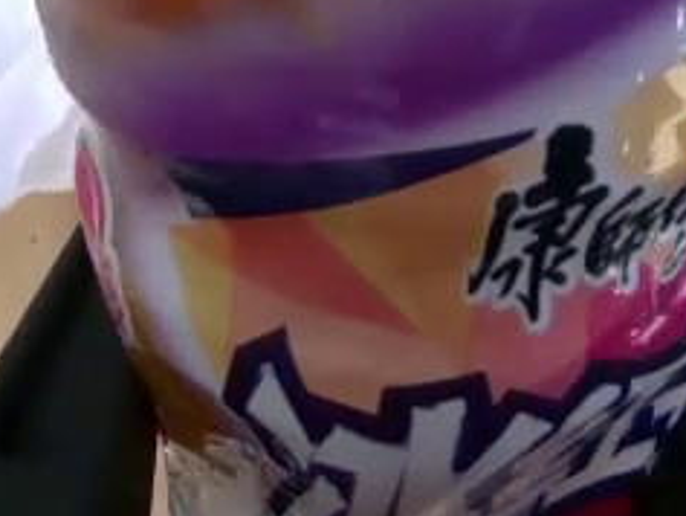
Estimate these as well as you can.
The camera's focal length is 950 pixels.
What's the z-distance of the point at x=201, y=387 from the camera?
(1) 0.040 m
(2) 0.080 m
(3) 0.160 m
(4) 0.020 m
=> (2) 0.080 m
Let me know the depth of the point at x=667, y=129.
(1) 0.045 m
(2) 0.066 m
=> (2) 0.066 m
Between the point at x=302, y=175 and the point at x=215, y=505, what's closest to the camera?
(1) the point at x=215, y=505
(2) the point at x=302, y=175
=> (2) the point at x=302, y=175
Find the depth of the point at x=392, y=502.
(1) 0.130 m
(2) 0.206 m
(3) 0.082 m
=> (3) 0.082 m
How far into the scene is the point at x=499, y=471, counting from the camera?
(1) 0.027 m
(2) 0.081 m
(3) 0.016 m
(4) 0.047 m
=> (2) 0.081 m
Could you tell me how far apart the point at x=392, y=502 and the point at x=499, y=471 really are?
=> 0.009 m.
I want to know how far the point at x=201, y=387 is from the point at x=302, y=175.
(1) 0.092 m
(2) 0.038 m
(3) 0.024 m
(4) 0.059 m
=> (3) 0.024 m
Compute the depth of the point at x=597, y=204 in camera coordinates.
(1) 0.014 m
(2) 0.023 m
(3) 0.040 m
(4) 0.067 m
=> (4) 0.067 m
